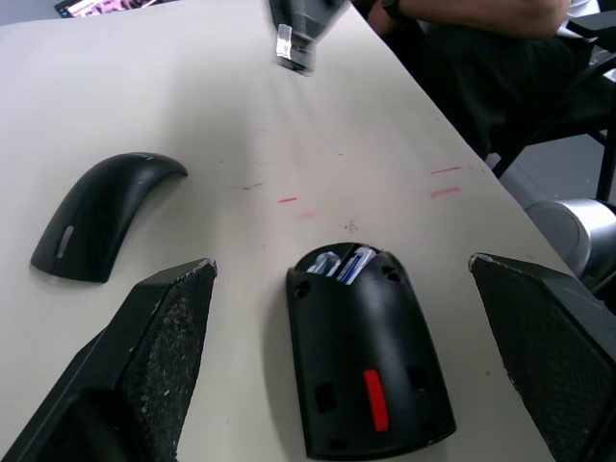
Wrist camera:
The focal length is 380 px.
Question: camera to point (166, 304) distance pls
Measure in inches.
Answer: 2.7 inches

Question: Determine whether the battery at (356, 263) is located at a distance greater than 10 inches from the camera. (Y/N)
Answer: N

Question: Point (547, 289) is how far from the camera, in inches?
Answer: 2.8 inches

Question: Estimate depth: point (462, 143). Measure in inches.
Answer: 10.6 inches

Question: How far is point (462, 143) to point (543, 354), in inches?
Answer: 8.9 inches

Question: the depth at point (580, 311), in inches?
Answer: 2.6 inches

